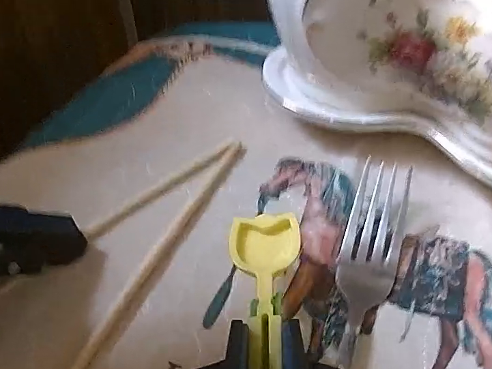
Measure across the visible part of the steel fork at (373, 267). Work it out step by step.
Actual span: about 2.4 cm
Edge pixels: (338, 260), (396, 272)
Apparent span = sqrt((396 - 338)^2 + (272 - 260)^2) = 59 px
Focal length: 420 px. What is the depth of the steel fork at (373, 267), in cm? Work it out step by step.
Depth = focal length * actual span / apparent span = 420 * 2.4 / 59 = 17.1 cm
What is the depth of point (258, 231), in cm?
14.7
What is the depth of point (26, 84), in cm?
39.0
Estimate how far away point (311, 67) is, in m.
0.18
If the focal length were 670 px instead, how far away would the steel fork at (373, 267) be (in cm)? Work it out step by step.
Depth = focal length * actual span / apparent span = 670 * 2.4 / 59 = 27.3 cm
